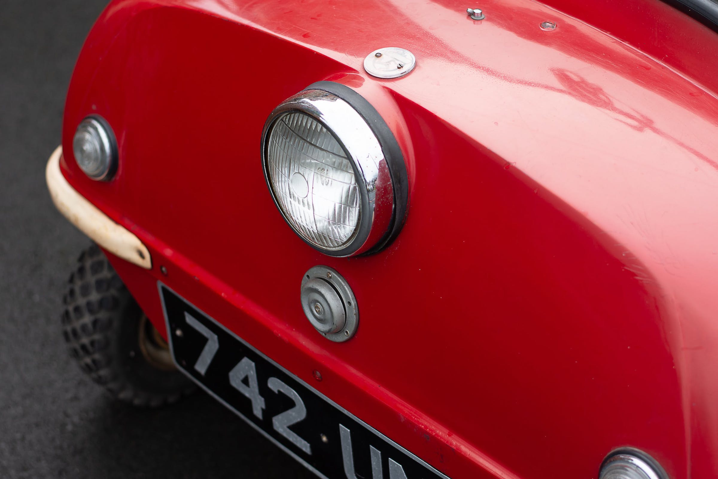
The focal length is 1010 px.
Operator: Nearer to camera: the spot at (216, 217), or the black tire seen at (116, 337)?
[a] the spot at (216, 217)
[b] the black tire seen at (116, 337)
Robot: a
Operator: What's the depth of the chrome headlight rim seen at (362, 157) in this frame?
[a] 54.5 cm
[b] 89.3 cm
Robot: b
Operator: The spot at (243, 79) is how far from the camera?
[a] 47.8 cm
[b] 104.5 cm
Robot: b
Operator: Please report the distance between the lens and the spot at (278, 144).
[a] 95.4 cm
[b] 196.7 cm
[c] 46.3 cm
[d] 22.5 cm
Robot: a
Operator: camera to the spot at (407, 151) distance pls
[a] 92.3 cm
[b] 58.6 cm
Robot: a
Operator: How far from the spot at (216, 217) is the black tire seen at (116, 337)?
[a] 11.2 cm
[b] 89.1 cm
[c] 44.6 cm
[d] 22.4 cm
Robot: c
